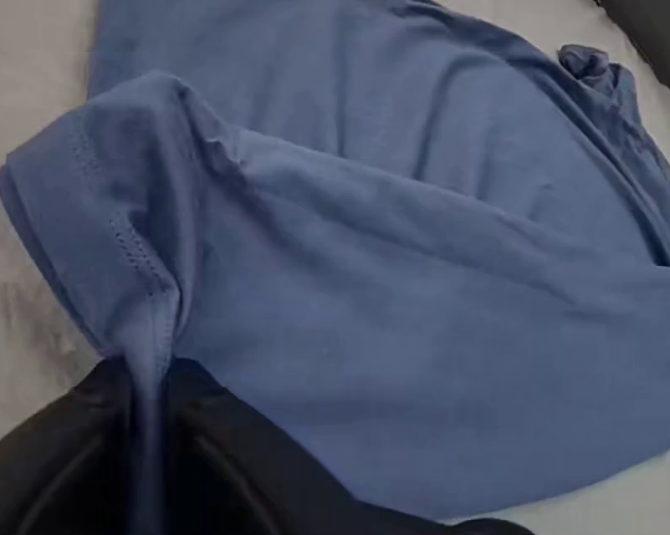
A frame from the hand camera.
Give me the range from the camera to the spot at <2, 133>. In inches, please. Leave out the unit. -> 5.5
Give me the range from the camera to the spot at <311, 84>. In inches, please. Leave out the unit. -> 9.3
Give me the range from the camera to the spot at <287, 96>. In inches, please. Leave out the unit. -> 8.9
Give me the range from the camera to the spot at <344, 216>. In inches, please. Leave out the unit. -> 7.8
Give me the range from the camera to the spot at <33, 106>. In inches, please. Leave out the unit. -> 5.9
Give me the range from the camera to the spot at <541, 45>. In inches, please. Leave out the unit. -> 19.7
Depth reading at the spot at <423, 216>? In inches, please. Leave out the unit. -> 8.5
